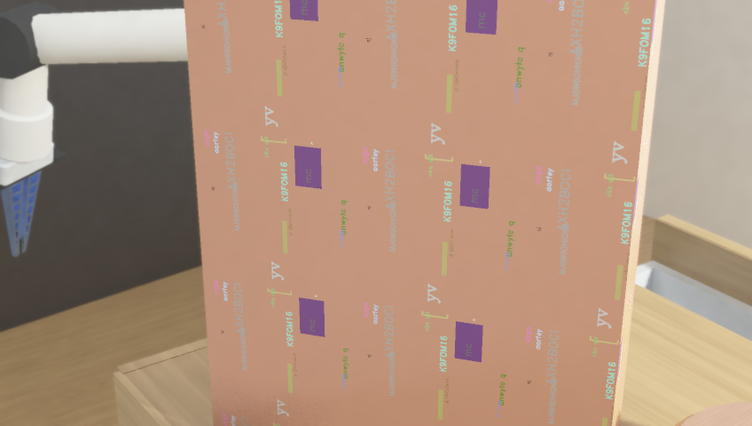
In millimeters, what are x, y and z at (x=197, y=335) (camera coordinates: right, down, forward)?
(-549, 378, 3349)

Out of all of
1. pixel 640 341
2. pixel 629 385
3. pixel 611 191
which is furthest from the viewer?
pixel 640 341

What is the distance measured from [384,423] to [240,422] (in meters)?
0.065

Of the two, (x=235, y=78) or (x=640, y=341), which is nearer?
(x=235, y=78)

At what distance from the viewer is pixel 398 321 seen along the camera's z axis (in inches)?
16.39

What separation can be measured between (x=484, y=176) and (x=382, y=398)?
106 millimetres

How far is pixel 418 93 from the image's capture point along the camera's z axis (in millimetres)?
378

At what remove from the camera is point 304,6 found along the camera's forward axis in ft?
1.243

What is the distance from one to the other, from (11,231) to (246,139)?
810mm

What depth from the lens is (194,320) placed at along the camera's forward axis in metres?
3.436

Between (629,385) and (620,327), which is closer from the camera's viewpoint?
(620,327)

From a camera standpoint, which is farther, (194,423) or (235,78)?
(194,423)

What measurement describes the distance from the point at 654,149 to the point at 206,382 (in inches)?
148.47

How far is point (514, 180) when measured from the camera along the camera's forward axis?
0.380 meters

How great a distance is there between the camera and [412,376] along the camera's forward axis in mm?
424

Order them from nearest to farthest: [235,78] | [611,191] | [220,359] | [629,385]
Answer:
[611,191]
[235,78]
[220,359]
[629,385]

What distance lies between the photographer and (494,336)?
40.6 centimetres

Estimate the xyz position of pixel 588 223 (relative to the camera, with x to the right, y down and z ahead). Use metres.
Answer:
(0.074, 0.004, 0.378)

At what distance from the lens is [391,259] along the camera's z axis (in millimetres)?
407

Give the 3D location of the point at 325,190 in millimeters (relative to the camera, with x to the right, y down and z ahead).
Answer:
(-19, -8, 404)

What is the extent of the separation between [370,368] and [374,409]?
1.9 cm

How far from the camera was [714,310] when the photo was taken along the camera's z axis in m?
0.666

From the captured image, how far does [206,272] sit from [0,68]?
0.672 metres
